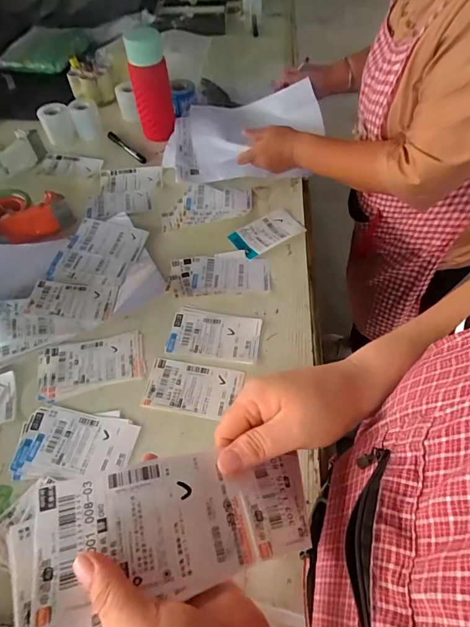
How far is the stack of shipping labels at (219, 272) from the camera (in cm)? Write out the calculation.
Opposite edges: (169, 277), (270, 271)
Real span ~ 17.4 cm
Span in the image = sqrt((270 - 169)**2 + (277 - 271)**2) = 101 px
Focal length ~ 390 px
Distance = focal length * real span / span in the image = 390 * 17.4 / 101 = 67.2 cm
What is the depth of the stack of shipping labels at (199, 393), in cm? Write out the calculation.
Opposite edges: (147, 380), (236, 397)
Real span ~ 12.8 cm
Span in the image = sqrt((236 - 147)**2 + (397 - 380)**2) = 91 px
Distance = focal length * real span / span in the image = 390 * 12.8 / 91 = 54.9 cm
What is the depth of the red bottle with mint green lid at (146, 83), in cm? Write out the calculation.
Opposite edges: (139, 26), (161, 142)
Real span ~ 26.5 cm
Span in the image = sqrt((161 - 139)**2 + (142 - 26)**2) = 118 px
Distance = focal length * real span / span in the image = 390 * 26.5 / 118 = 87.6 cm
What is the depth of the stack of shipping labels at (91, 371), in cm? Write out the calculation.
Opposite edges: (37, 377), (144, 357)
Real span ~ 16.2 cm
Span in the image = sqrt((144 - 37)**2 + (377 - 357)**2) = 109 px
Distance = focal length * real span / span in the image = 390 * 16.2 / 109 = 58.0 cm
